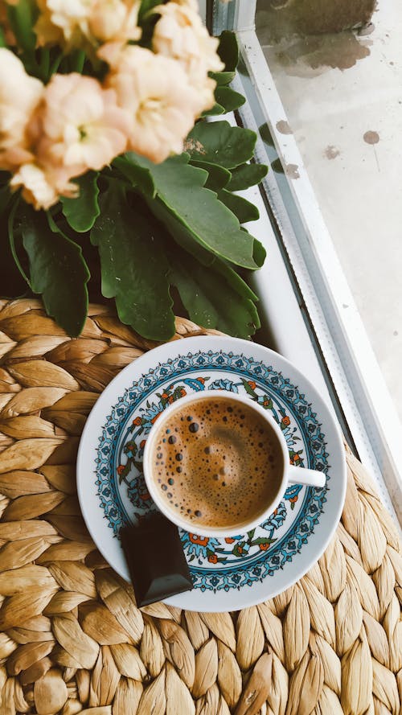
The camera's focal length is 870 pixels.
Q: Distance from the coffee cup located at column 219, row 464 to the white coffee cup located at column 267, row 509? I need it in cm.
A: 3.3 cm
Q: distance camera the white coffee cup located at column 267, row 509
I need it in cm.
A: 36.0 cm
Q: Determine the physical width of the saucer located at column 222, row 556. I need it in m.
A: 0.119 m
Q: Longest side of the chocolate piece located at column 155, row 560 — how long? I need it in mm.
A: 33 mm
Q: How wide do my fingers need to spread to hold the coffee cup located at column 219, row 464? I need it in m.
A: 0.063 m
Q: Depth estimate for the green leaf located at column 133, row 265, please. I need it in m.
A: 0.385 m
